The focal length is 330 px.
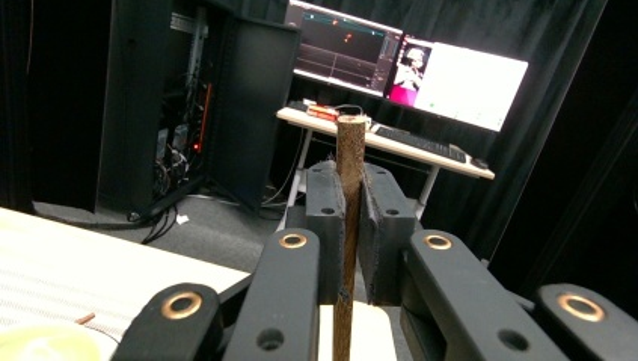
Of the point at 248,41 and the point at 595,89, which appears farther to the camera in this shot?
the point at 248,41

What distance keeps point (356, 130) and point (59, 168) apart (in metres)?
1.686

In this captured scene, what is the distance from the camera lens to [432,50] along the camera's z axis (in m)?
1.629

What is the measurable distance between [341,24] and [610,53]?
3.565 ft

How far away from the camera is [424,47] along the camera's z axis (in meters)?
1.635

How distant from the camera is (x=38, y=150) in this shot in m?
1.321

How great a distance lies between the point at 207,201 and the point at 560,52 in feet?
7.229

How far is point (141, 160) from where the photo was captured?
59.93 inches

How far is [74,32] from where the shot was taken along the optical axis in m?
1.182

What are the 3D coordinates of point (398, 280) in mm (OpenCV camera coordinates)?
(20, 24, 80)

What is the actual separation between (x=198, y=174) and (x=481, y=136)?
5.772 feet

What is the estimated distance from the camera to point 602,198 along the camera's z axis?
3.379ft

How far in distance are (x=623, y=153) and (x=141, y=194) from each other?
6.188 feet

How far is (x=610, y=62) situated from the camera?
101.1 cm

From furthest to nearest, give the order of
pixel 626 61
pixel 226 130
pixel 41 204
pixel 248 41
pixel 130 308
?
pixel 226 130, pixel 248 41, pixel 41 204, pixel 626 61, pixel 130 308

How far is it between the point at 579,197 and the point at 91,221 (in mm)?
1984

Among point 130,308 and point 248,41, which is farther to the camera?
point 248,41

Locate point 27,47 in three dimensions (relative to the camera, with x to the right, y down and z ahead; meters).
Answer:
(-1.038, -0.474, 1.162)

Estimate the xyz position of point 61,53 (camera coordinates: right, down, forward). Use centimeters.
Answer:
(-95.4, -46.9, 120.2)

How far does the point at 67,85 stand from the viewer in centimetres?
125.0

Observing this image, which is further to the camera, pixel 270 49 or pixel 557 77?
pixel 557 77

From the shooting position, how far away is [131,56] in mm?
1365

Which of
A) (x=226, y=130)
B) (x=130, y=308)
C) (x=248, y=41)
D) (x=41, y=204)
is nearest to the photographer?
(x=130, y=308)
